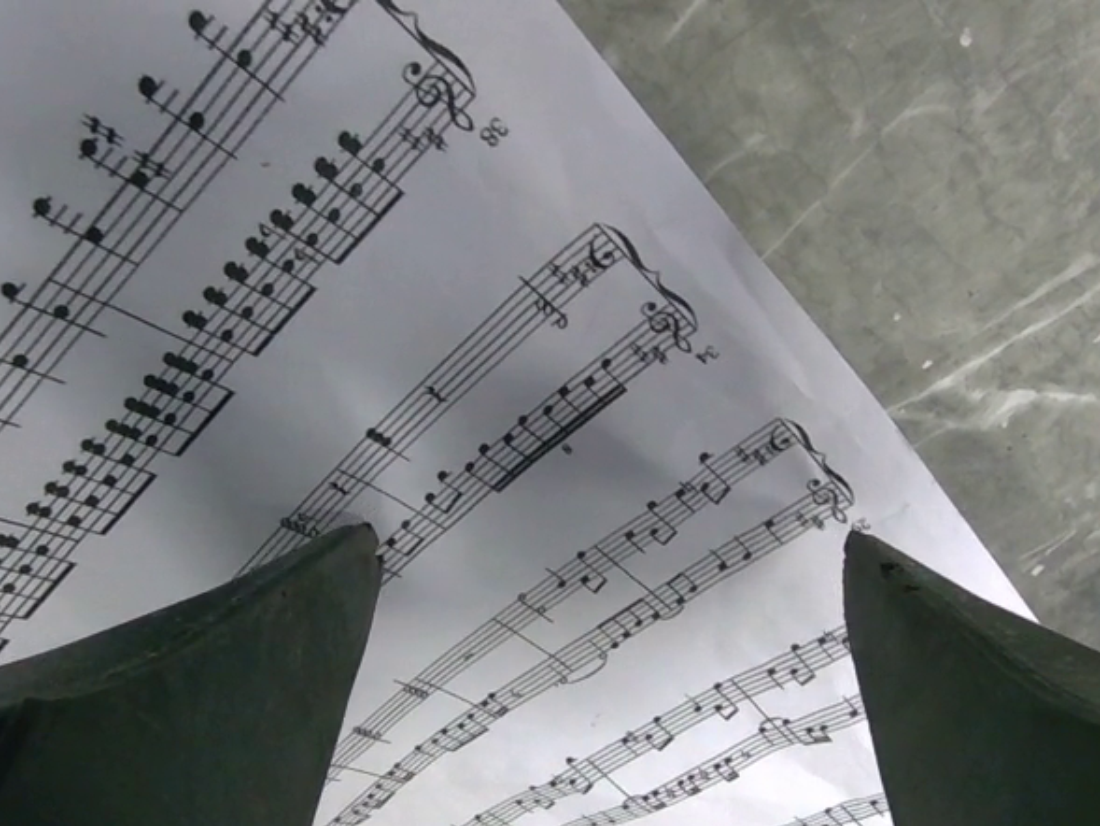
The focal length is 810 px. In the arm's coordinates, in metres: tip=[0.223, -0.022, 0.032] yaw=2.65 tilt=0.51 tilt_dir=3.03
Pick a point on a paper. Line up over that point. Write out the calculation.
Paper: at (303, 270)
Where the gripper would land: (564, 483)
Offset right in the picture ≈ -0.036 m
Offset up in the picture ≈ 0.054 m
Picture right, in the arm's axes = (cos(yaw), sin(yaw)) = (cos(2.65), sin(2.65)) = (-0.882, 0.472)
Picture up, in the arm's axes = (-sin(yaw), cos(yaw)) = (-0.472, -0.882)
Move = offset right * picture right + offset up * picture up = -0.036 * (-0.882, 0.472) + 0.054 * (-0.472, -0.882) = (0.006, -0.065) m
Goal = tip + move = (0.223, -0.022) + (0.006, -0.065) = (0.229, -0.087) m
Length of the move = sqrt(0.006^2 + (-0.065)^2) = 0.065 m
Lined up already (within 0.02 m)? 0.065 >= 0.02, so no
